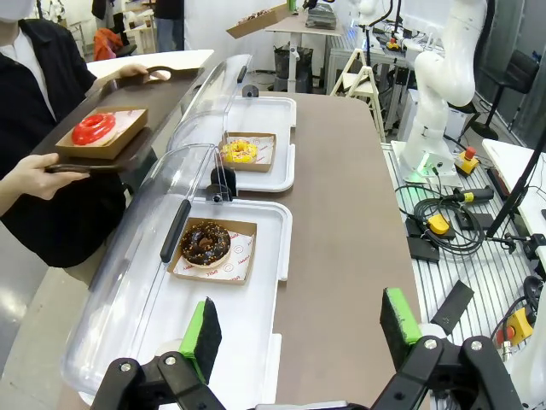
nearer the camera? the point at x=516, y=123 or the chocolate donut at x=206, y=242 It looks like the chocolate donut at x=206, y=242 is nearer.
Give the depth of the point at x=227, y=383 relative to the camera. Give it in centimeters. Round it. Depth: 40 centimeters.
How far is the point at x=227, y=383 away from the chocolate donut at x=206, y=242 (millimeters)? Close to 256 millimeters.
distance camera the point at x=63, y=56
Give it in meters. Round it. Roughly 0.50 meters.
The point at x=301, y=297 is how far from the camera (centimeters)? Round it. The point at x=301, y=297 sits about 53 centimeters away.
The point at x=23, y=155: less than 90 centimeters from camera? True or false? true
